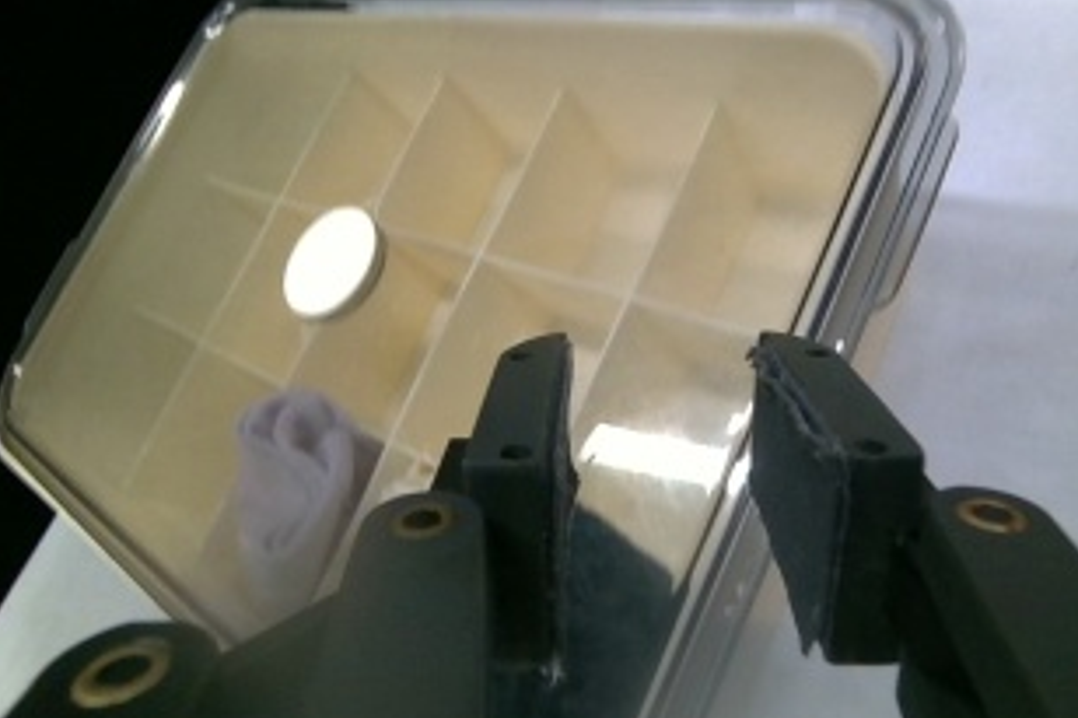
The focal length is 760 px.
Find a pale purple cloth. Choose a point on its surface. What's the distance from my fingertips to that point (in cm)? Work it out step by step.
Where the fingertips would meet: at (657, 393), depth ≈ 11.2 cm
Pale purple cloth: at (306, 457), depth ≈ 22.0 cm
Ahead = object depth - fingertip depth = 22.0 - 11.2 = 10.8 cm
Right of the fingertips ≈ -9.3 cm
Down from the fingertips ≈ 2.5 cm
Distance = √(ahead² + right² + down²) = √(10.8² + (-9.3)² + 2.5²) = 14.5 cm
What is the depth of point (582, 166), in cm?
26.2
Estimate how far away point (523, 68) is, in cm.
24.9
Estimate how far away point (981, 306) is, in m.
0.210
